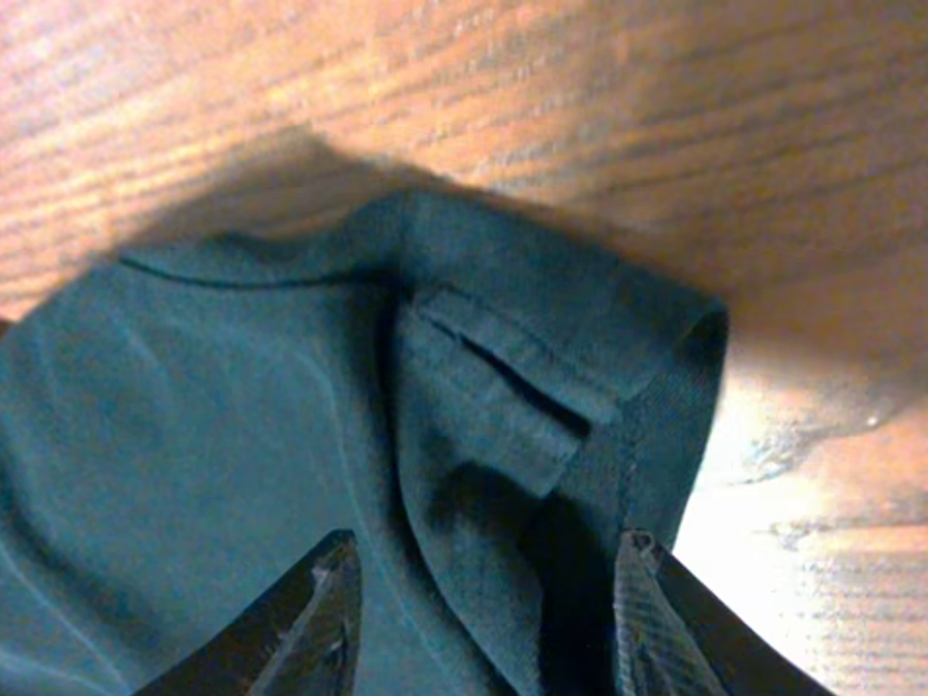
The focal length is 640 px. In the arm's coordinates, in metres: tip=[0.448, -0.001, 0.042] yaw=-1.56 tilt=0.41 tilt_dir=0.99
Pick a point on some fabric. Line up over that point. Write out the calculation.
Fabric: pixel (418, 379)
Spot straight below the gripper: (560, 469)
Error right in the image ≈ -0.033 m
Error up in the image ≈ 0.017 m
Image right, in the arm's axes = (cos(yaw), sin(yaw)) = (cos(-1.56), sin(-1.56)) = (0.011, -1.000)
Image up, in the arm's axes = (-sin(yaw), cos(yaw)) = (1.000, 0.011)
Move = error right × image right + error up × image up = -0.033 × (0.011, -1.000) + 0.017 × (1.000, 0.011) = (0.017, 0.033) m
Goal = tip + move = (0.448, -0.001) + (0.017, 0.033) = (0.465, 0.032) m
Distance to move = √(0.017² + 0.033²) = 0.037 m
Lined up before moving (within 0.02 m)? 0.037 ≥ 0.02, so no
